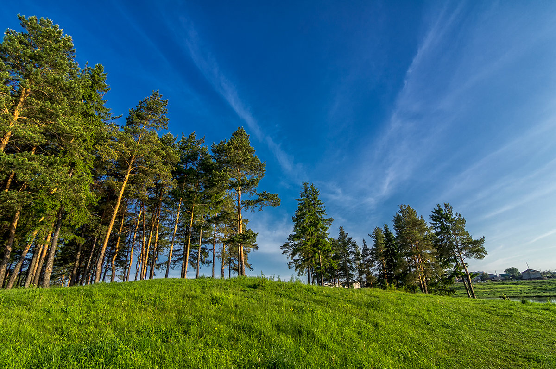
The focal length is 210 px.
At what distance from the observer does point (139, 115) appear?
22.2m

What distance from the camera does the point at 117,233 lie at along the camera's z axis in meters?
24.5

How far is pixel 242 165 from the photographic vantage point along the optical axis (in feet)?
74.5

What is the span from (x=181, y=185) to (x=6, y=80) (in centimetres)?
1575

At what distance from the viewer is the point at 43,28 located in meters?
15.3

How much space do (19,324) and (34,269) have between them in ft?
59.8

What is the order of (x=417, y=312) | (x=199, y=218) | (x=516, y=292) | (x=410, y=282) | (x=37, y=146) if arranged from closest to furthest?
1. (x=417, y=312)
2. (x=37, y=146)
3. (x=199, y=218)
4. (x=410, y=282)
5. (x=516, y=292)

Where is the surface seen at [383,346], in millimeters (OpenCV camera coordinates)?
(3136, 4824, 6348)

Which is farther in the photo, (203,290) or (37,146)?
(37,146)

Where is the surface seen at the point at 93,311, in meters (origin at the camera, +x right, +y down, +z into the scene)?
(-6.25, 4.32, 7.23)

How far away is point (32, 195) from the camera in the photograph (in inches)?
584

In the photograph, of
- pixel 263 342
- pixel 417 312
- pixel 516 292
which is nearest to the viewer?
pixel 263 342

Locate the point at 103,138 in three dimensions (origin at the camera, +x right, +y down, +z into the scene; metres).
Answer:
(-14.97, -3.97, 18.27)

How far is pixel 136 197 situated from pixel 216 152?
31.8 feet

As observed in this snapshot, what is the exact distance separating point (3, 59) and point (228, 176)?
17.0 metres

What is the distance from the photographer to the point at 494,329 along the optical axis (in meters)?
9.41

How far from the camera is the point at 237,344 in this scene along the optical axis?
5.55 m

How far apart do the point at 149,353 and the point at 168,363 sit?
2.33ft

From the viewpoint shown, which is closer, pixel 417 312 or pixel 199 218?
pixel 417 312

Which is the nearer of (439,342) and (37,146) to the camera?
(439,342)

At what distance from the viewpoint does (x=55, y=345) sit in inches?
191

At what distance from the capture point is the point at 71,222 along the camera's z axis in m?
16.3

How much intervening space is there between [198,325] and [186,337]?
967 mm
